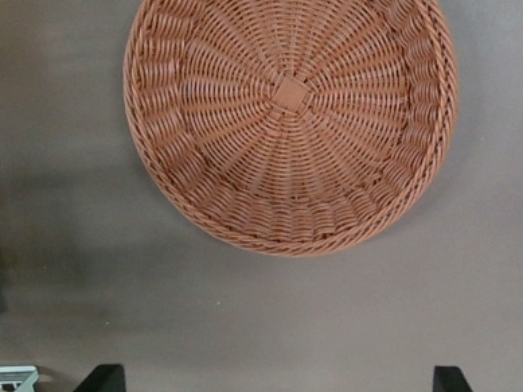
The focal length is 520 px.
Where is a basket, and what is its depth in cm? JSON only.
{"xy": [289, 63], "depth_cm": 48.2}
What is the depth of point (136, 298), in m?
0.58
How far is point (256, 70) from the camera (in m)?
0.49
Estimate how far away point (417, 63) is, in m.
0.46
